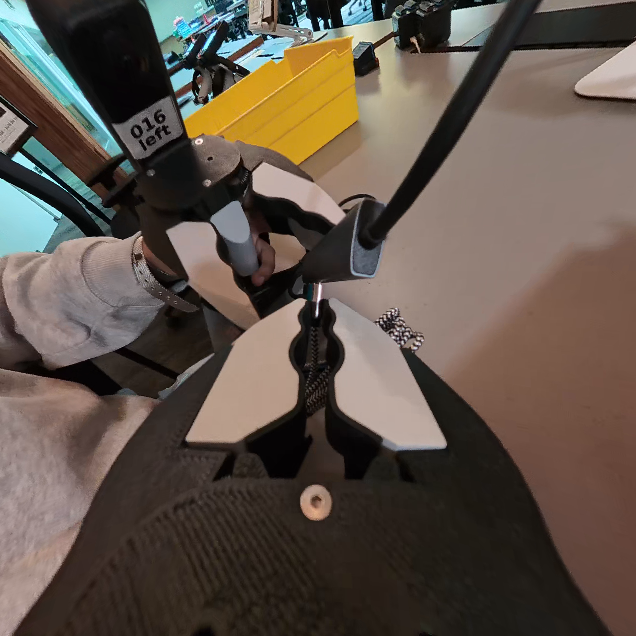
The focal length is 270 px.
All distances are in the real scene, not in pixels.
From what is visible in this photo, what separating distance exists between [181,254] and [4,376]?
230 millimetres

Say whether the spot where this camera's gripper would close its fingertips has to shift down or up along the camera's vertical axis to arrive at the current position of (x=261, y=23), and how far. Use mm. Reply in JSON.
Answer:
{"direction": "up", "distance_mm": 982}

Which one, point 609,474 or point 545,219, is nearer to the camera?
point 609,474

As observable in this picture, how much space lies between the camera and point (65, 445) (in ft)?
0.73

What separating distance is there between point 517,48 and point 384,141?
0.837ft

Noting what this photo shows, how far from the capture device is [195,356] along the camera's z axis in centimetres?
134.5

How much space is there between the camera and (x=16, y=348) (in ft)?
0.88

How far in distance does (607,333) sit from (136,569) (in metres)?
0.24

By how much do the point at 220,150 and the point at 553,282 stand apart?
0.25m

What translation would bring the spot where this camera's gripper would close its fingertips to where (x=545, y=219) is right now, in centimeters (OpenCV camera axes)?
(19.1, -7.6, 7.7)

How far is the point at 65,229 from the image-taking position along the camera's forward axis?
12.495 feet

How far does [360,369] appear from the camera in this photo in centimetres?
8.7

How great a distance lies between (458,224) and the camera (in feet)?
0.83

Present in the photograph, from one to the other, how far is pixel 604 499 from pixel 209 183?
275 mm

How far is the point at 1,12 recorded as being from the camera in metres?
3.87

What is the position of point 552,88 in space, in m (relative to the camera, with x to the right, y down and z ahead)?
(0.277, -0.271, 0.315)

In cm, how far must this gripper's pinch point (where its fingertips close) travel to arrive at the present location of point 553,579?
12.0

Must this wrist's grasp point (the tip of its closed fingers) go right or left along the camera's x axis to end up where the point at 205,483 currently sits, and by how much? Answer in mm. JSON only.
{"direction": "left", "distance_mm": 23}

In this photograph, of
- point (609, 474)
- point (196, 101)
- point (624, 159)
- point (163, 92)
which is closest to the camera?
point (609, 474)

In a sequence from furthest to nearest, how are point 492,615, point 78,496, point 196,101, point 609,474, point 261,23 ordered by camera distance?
1. point 196,101
2. point 261,23
3. point 78,496
4. point 609,474
5. point 492,615

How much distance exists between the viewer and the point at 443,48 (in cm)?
50.6

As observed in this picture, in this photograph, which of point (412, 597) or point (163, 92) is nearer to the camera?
point (412, 597)

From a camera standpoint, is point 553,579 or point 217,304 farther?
point 217,304

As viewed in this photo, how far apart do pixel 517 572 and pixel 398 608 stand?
20 mm

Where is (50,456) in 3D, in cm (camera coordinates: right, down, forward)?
(-20.8, 10.8, 20.8)

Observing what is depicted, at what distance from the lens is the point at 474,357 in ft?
0.60

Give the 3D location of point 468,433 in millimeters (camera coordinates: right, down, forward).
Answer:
(38, 29, 68)
